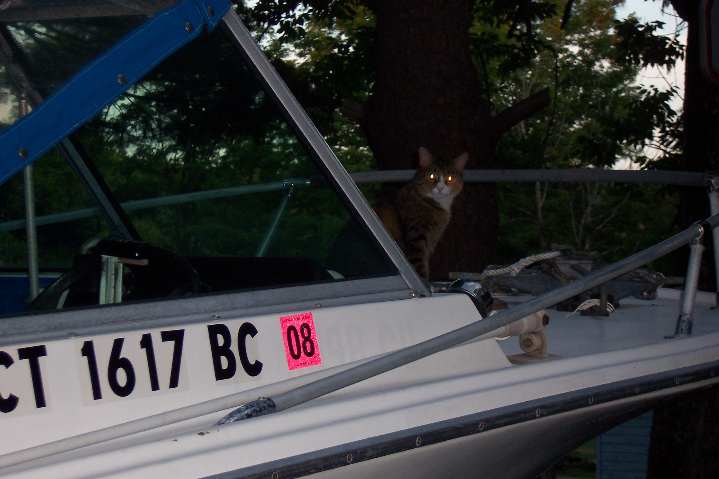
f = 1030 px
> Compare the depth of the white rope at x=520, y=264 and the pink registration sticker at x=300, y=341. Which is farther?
the white rope
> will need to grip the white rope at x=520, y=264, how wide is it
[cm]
1.7 cm
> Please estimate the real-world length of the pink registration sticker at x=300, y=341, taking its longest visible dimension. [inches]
2.7 in
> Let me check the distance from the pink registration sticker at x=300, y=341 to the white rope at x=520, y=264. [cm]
74.3 cm
